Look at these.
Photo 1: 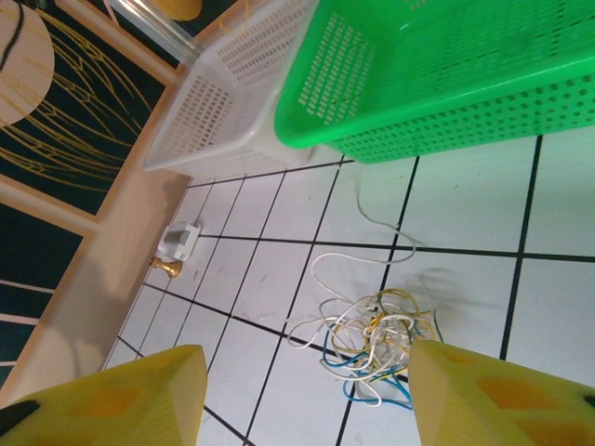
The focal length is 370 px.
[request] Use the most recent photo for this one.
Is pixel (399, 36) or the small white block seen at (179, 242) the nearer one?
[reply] pixel (399, 36)
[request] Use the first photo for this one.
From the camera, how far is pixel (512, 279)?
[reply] 0.240 m
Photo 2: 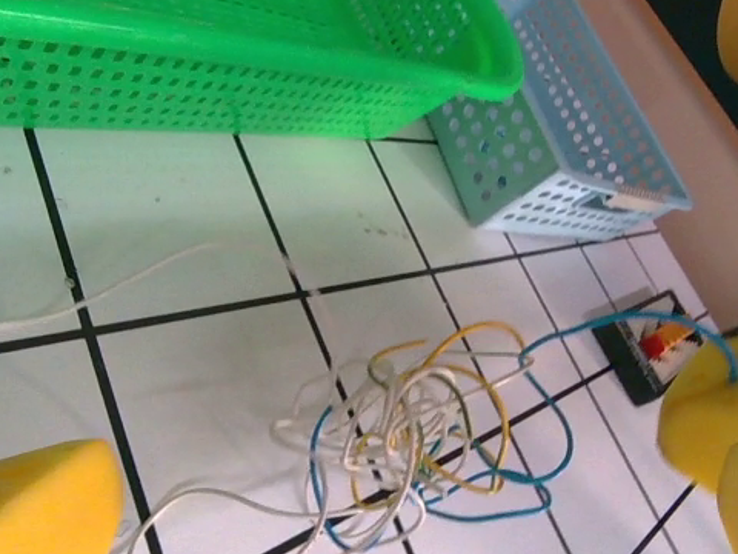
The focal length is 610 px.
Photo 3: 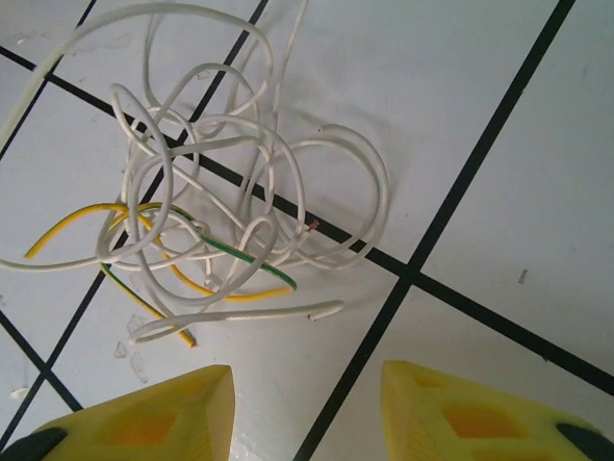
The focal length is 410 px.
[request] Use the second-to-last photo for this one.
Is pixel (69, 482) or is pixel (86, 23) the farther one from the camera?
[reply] pixel (86, 23)
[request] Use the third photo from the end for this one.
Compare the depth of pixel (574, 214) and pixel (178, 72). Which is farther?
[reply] pixel (178, 72)
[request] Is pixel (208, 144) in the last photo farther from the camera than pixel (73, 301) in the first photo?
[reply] no
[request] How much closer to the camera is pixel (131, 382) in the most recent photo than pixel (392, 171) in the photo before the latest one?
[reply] 0.258 m
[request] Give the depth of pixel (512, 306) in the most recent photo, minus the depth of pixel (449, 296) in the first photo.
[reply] -0.161 m
